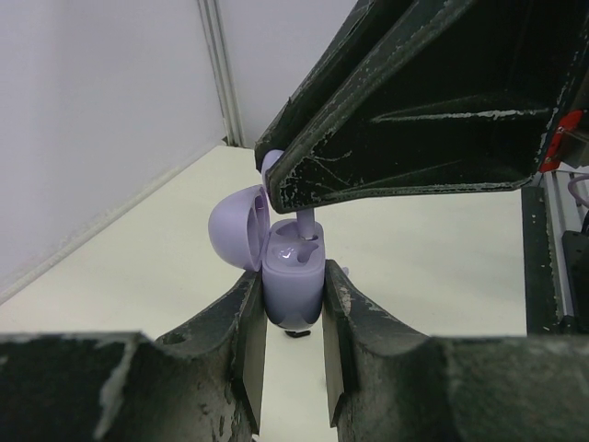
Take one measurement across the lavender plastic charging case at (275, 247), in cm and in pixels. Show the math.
True span ≈ 4.6 cm
Edges: (233, 194), (321, 305)
Span in the image = sqrt((321 - 233)^2 + (305 - 194)^2) = 142 px
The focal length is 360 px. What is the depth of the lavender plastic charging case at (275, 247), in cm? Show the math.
Depth = focal length * true span / span in the image = 360 * 4.6 / 142 = 11.7 cm
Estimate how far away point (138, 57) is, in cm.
67.8
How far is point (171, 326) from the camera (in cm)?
47.6
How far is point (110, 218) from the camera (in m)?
0.683
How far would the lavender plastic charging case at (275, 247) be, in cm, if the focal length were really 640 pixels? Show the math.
Depth = focal length * true span / span in the image = 640 * 4.6 / 142 = 20.7 cm
